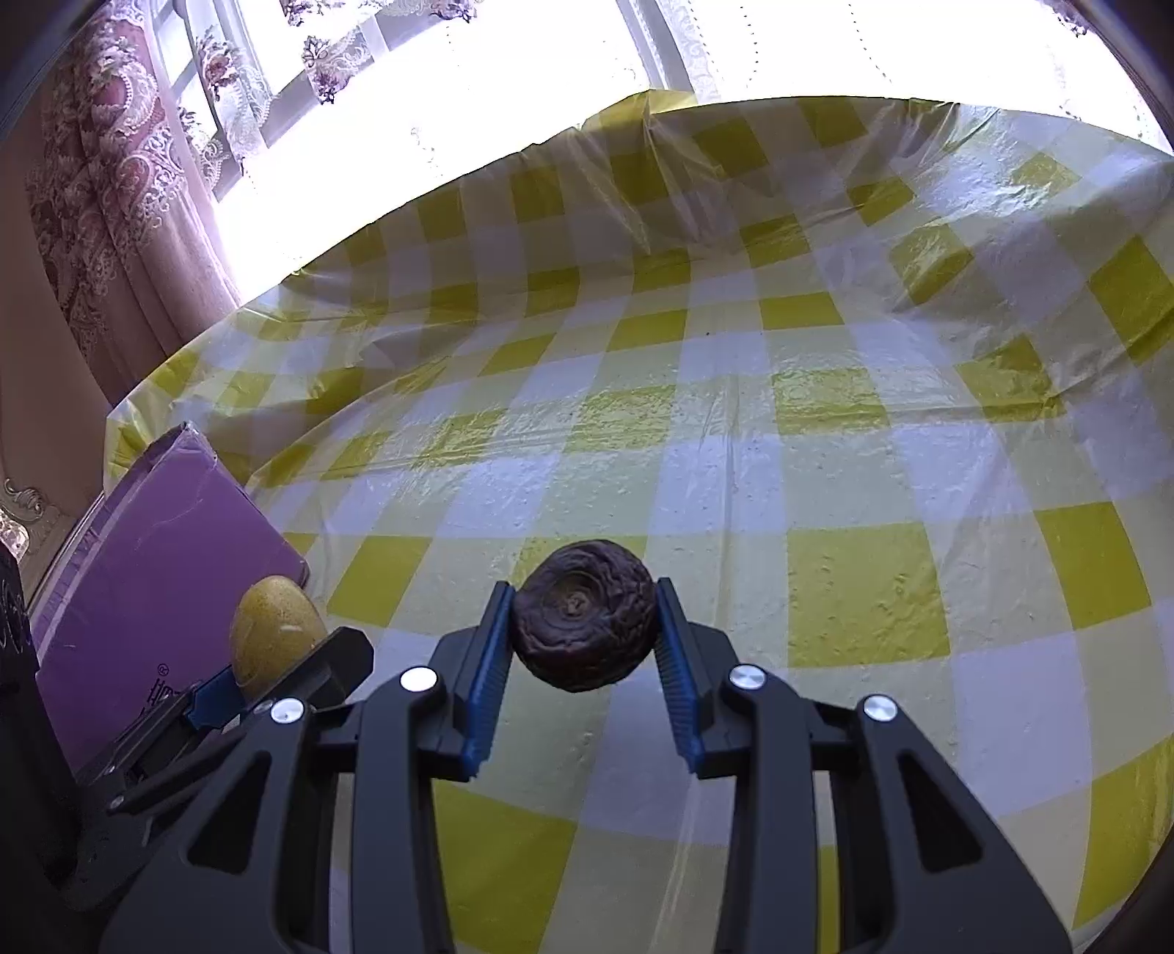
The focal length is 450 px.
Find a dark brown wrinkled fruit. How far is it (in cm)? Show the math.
Location: (585, 610)
Edges: (532, 671), (641, 562)
Size in pixels = √((641 − 532)² + (671 − 562)²) = 154 px
Physical size ≈ 3.8 cm
Distance = focal length × physical size / size in pixels = 450 × 3.8 / 154 = 11.1 cm
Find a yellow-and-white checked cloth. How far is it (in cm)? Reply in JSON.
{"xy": [850, 362], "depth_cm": 22.0}
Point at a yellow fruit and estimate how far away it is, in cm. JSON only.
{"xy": [279, 627], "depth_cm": 12.1}
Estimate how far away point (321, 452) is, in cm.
37.9
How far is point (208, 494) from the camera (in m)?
0.18
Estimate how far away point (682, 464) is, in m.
0.21
